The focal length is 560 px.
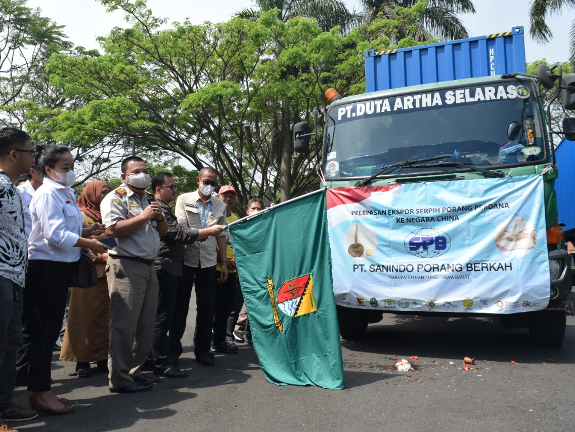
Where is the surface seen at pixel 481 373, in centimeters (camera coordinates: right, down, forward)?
(173, 140, 505)

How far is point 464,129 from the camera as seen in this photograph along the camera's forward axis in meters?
6.07

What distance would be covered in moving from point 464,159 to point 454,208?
60cm

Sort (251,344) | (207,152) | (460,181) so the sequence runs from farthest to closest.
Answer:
1. (207,152)
2. (251,344)
3. (460,181)

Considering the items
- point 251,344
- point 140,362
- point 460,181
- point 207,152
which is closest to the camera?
point 140,362

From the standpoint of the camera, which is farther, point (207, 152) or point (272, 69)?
point (207, 152)

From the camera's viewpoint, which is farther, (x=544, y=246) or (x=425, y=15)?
(x=425, y=15)

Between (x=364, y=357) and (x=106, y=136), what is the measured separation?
519 inches

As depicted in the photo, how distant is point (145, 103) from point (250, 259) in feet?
43.7

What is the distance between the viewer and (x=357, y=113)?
21.7 feet

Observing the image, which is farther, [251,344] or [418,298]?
[251,344]

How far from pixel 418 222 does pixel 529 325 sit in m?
1.64

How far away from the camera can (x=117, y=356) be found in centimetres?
449

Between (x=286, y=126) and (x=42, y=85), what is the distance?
1263 centimetres

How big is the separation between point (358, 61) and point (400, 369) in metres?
12.7

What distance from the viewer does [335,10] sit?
71.8ft

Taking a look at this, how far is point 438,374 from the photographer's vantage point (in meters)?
5.05

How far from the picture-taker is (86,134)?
16160 millimetres

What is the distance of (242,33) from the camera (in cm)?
1673

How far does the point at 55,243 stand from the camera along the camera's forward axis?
4.00 metres

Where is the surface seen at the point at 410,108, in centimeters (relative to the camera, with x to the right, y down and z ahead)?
(140, -122, 643)

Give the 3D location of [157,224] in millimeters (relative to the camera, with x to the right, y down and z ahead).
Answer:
(-1135, 75, 4915)

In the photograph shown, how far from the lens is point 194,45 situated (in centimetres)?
1679
